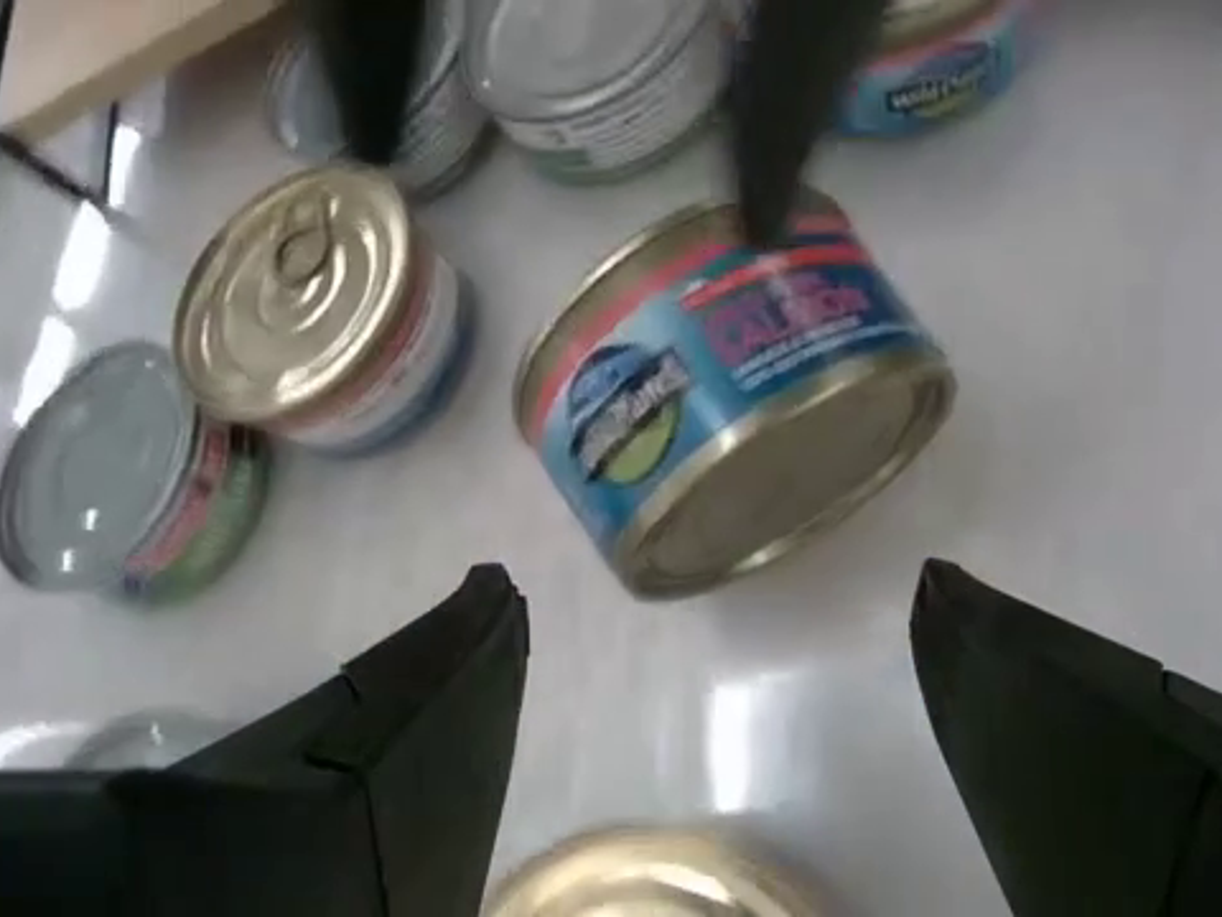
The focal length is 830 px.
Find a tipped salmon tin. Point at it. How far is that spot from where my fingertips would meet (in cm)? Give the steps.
Where the fingertips would meet: pixel (717, 609), depth ≈ 11.0 cm
Tipped salmon tin: pixel (731, 396), depth ≈ 14.0 cm
Ahead = object depth - fingertip depth = 14.0 - 11.0 = 3.0 cm
Right of the fingertips ≈ 0.5 cm
Down from the fingertips ≈ -3.1 cm
Straight-line distance = √(ahead² + right² + down²) = √(3.0² + 0.5² + (-3.1)²) = 4.3 cm
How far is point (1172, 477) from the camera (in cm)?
19.0
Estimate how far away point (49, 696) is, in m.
0.291
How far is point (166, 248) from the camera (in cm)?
35.6
